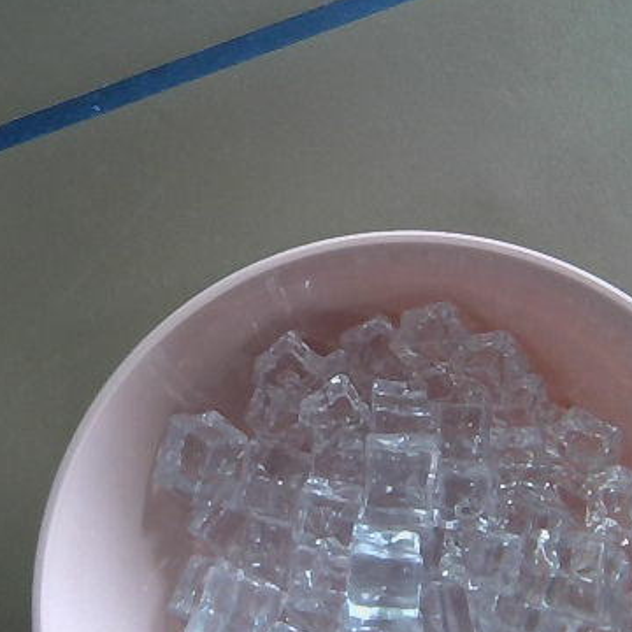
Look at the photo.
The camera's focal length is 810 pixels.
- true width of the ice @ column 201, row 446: 0.027 m
